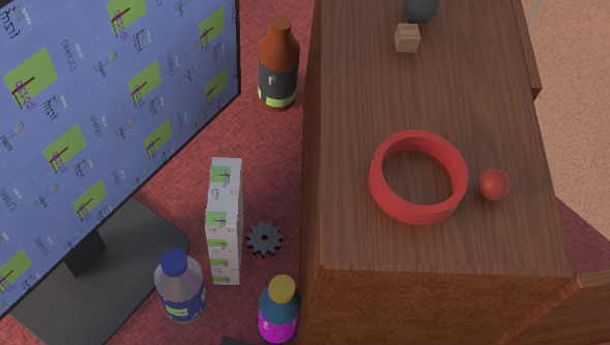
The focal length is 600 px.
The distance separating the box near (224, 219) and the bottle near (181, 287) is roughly 102 mm.
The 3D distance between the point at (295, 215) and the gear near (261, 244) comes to 75 mm.
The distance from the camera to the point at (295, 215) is 913 mm.
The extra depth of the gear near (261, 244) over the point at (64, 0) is 359 mm.
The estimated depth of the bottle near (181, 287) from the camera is 718 mm.
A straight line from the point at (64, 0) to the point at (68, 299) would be 449 mm long.
